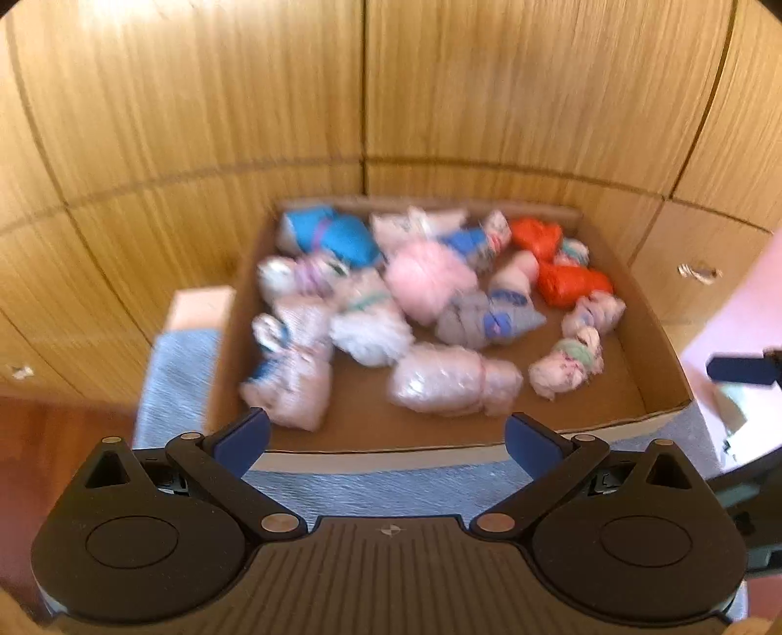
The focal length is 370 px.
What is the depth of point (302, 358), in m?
0.215
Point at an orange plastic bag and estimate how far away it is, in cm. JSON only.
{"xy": [560, 283], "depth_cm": 27.9}
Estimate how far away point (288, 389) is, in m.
0.208
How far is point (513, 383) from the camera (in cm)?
22.5
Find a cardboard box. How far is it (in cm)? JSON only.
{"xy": [641, 382], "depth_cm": 24.9}
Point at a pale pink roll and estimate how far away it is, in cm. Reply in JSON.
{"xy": [424, 272], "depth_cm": 24.7}
